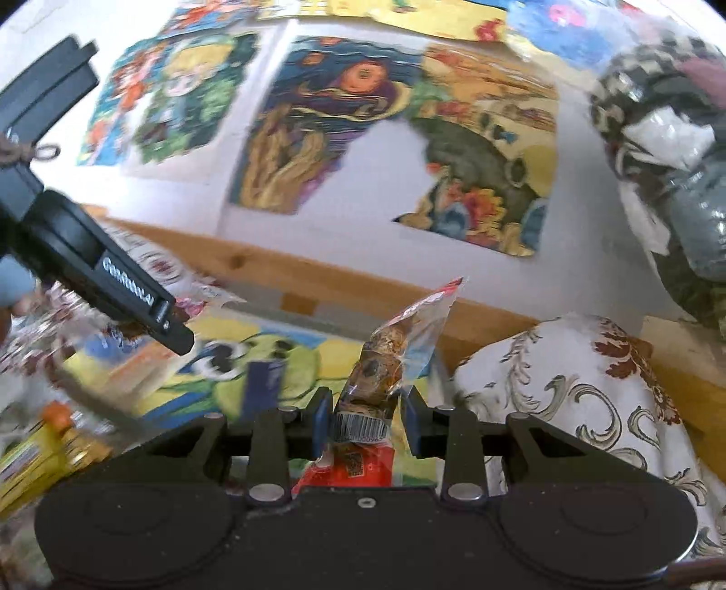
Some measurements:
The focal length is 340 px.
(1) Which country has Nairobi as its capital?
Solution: Kenya
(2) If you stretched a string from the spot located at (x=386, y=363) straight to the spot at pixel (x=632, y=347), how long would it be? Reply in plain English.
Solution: Somewhere around 311 mm.
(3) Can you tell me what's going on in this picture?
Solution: A black gripper holds a clear packet with red ends in front of a wall with colourful pictures, with patterned fabric and other items around it.
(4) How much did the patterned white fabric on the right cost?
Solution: I can't tell its price from the photo.
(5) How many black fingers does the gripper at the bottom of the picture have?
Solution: It has two black fingers.
